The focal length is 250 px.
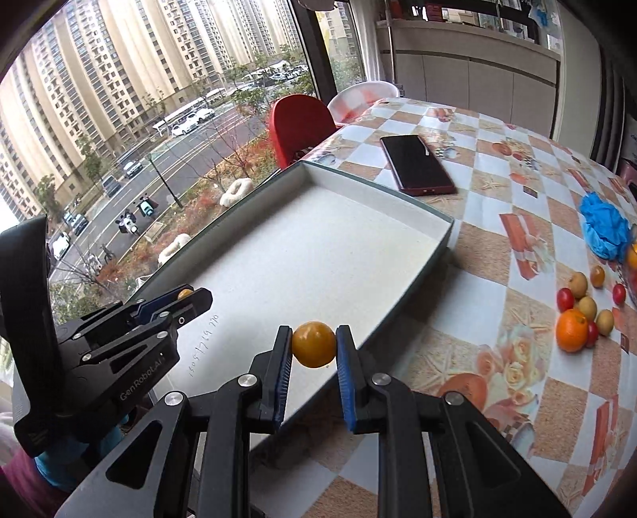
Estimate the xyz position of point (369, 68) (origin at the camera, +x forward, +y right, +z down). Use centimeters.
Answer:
(115.6, 37.3, -133.1)

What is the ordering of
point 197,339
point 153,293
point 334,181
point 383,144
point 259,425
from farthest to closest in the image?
point 383,144 → point 334,181 → point 153,293 → point 197,339 → point 259,425

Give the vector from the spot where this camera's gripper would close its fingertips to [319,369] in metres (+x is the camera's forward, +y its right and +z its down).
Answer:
(0.045, 0.004, 0.036)

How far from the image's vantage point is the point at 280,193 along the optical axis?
0.29 meters

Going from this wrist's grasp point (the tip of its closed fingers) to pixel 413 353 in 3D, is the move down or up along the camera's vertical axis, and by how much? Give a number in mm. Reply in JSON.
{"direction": "down", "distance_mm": 25}

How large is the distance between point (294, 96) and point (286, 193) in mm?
797

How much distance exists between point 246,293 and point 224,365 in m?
0.07

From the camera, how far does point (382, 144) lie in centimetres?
34.4

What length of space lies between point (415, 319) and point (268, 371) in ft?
0.46

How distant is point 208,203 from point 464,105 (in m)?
1.66

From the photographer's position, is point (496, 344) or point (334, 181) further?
point (334, 181)

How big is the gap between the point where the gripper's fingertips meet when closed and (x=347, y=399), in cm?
5.7

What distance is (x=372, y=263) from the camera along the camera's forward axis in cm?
22.1

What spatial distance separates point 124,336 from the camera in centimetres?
10.6

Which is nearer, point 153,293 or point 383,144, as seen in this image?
point 153,293

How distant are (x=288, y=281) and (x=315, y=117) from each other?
0.92m

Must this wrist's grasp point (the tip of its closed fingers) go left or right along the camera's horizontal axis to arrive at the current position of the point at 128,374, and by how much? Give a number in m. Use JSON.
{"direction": "left", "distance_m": 0.084}

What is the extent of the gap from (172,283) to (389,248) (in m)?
0.24

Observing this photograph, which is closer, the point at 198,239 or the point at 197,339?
the point at 197,339

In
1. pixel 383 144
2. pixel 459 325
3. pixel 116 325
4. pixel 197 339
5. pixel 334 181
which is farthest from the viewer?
pixel 383 144

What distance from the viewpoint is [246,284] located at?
23.9 centimetres

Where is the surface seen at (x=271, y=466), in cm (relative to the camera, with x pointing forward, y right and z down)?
(13.6, -3.0, 14.2)

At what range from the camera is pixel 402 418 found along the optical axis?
58mm

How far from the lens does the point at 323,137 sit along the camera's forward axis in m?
0.94

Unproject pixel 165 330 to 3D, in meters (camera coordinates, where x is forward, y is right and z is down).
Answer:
(0.122, -0.086, 0.034)

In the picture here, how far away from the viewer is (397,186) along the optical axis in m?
0.28

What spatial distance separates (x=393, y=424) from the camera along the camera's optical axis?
0.183 ft
